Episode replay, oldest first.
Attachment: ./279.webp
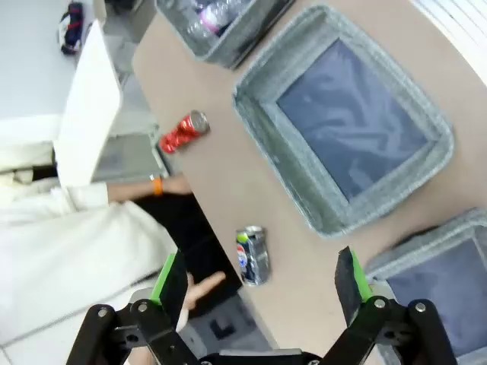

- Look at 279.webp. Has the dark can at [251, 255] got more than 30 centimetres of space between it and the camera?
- Yes.
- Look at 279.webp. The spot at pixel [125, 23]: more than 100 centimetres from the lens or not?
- Yes.
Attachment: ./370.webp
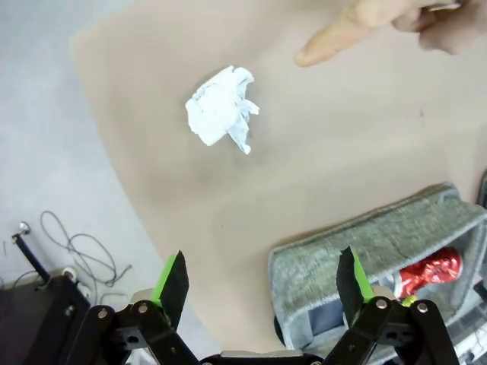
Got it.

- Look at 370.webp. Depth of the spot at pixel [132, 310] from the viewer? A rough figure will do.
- 10 centimetres.
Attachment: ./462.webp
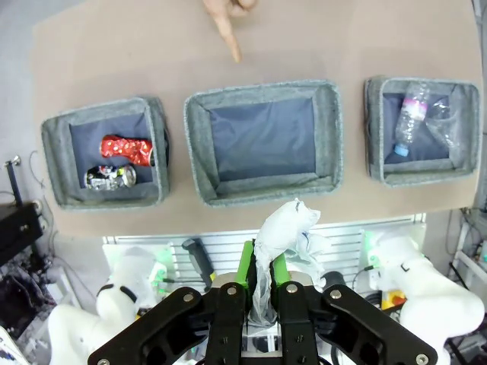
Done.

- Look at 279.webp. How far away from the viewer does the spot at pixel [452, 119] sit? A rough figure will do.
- 30 centimetres.
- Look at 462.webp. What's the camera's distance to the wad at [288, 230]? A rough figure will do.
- 13 centimetres.
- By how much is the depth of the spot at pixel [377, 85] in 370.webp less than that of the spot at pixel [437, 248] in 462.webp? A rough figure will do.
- 137 centimetres.
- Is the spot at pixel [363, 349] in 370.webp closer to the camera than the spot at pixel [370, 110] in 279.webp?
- Yes.
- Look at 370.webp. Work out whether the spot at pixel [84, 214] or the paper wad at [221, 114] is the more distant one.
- The spot at pixel [84, 214].
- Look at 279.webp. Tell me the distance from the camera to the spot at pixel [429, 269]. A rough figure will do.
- 34 centimetres.
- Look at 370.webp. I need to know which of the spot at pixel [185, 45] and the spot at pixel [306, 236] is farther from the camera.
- The spot at pixel [306, 236].
